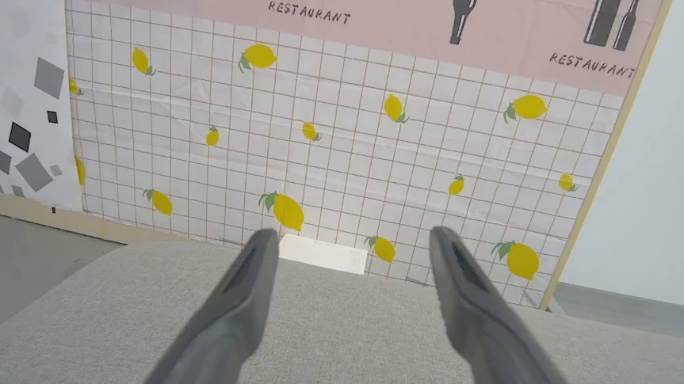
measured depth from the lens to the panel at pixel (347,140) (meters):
0.898
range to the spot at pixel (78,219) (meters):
1.062
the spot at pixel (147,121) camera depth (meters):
0.939
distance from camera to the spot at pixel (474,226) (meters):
0.920
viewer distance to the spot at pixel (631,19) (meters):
0.762
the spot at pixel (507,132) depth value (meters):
0.850
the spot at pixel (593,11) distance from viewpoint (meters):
0.767
